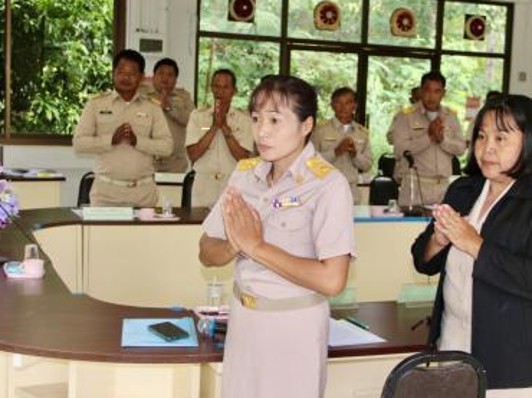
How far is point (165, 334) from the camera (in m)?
2.348
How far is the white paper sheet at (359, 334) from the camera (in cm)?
254.9
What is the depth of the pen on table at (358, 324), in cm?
271.6
